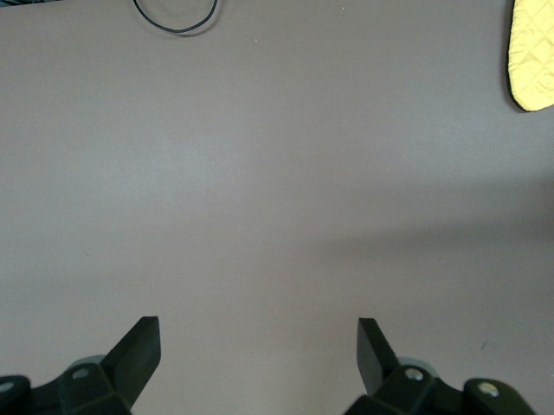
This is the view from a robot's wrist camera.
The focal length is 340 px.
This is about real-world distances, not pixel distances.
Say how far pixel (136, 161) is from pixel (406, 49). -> 50.5cm.
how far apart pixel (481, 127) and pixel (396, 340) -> 40.8cm.
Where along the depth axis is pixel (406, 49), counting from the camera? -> 56.4cm.
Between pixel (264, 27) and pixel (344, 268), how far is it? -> 44.1cm.
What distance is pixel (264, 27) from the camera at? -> 56.5cm.
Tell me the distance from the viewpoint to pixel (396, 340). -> 61.7cm.
